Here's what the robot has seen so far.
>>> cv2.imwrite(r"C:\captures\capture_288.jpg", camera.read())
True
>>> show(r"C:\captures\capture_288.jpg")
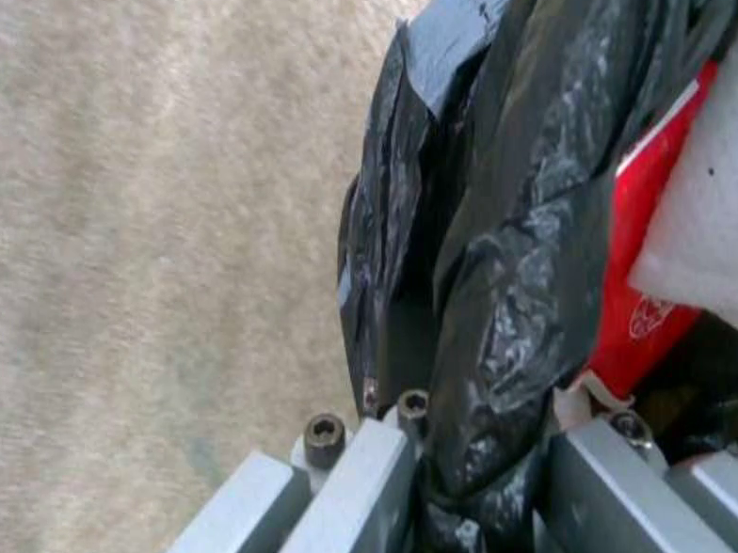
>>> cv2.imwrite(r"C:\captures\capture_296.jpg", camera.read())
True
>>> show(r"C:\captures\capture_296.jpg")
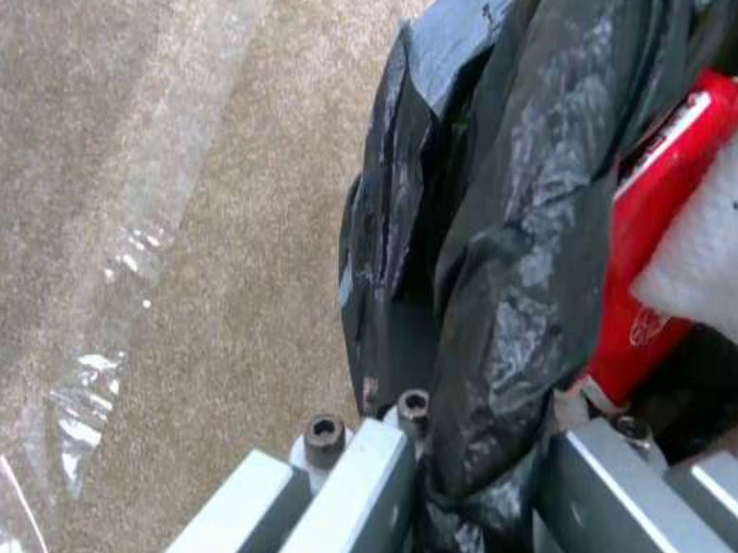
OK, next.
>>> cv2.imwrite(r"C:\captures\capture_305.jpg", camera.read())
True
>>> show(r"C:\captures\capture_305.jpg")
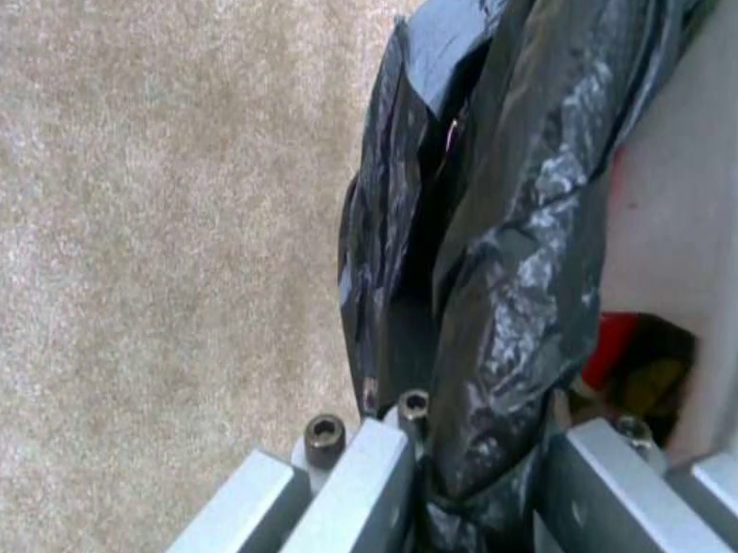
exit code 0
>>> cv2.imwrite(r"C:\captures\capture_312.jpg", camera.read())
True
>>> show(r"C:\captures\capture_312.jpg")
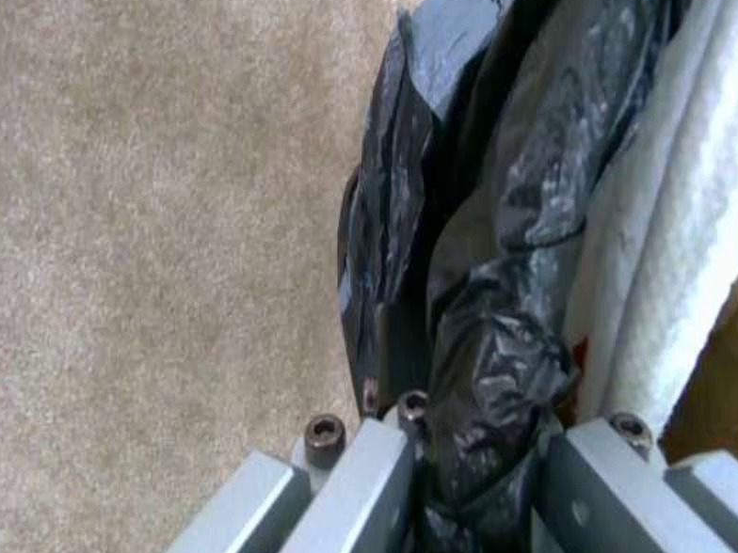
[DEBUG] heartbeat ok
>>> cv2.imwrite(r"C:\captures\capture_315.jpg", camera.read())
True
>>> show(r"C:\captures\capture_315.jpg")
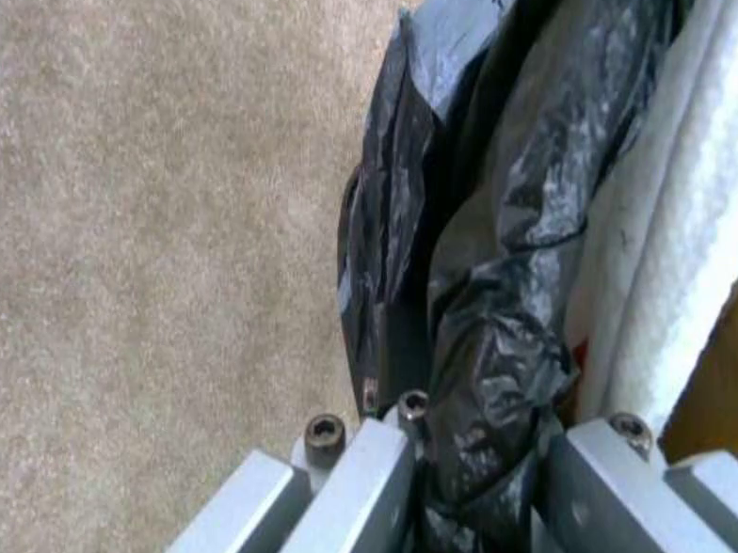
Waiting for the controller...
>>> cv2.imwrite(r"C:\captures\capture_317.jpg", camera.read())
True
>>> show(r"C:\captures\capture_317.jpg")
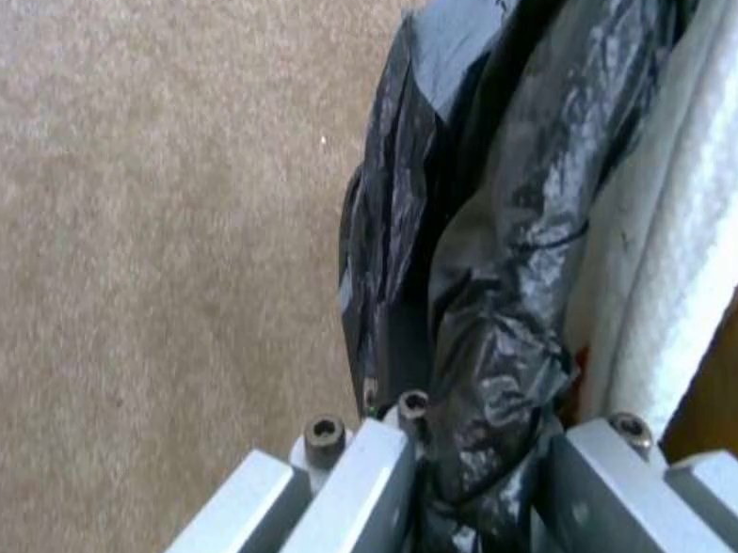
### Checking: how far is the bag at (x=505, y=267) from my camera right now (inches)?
Around 3.1 inches.

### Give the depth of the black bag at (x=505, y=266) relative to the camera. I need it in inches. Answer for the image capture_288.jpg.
2.9 inches, roughly.

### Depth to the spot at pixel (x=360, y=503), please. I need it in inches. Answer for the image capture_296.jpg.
Estimated at 2.9 inches.

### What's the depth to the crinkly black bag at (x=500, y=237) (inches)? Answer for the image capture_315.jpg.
That's 3.0 inches.

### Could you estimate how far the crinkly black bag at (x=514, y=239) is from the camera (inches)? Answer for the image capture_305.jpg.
Approximately 2.9 inches.

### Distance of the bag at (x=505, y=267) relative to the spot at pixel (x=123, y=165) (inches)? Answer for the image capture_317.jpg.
~15.1 inches

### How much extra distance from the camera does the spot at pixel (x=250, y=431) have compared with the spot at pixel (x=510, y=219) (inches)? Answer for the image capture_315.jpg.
12.0 inches behind.

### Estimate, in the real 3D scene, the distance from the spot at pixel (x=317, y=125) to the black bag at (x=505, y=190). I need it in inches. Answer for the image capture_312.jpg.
It comes to 13.2 inches.

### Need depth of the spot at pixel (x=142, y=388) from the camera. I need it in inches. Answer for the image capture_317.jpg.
Maybe 13.9 inches.

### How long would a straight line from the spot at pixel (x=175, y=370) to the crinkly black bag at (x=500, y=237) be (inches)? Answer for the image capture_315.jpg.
About 13.1 inches.

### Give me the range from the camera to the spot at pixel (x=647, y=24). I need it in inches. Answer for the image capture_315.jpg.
It's 3.0 inches away.

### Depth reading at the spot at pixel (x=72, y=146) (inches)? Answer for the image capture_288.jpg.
11.5 inches, roughly.

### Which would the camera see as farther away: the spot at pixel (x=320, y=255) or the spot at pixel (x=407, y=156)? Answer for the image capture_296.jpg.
The spot at pixel (x=320, y=255) is deeper.

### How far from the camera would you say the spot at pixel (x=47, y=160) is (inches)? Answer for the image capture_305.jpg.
It's 12.5 inches away.

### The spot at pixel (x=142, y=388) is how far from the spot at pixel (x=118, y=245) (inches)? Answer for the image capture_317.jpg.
Approximately 3.4 inches.

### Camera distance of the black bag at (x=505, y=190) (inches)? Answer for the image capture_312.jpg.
Depth: 3.0 inches.

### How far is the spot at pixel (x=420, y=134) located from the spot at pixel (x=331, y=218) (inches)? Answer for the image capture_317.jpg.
~13.6 inches

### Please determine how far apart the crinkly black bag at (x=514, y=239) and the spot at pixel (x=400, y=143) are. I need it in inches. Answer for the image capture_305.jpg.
Best guess: 1.7 inches.

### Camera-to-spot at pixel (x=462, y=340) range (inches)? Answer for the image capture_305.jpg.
Somewhere near 3.1 inches.

